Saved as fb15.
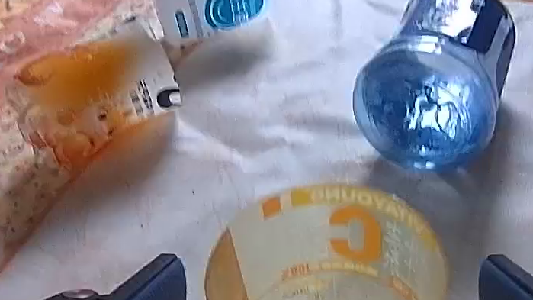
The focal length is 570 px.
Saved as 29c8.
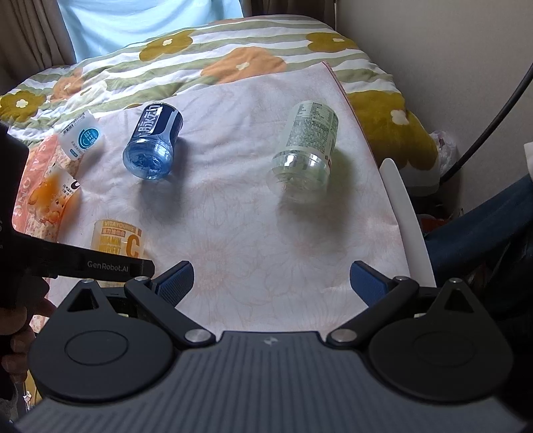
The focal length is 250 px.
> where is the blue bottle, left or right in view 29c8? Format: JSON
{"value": "left"}
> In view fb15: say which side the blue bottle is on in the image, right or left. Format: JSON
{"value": "right"}
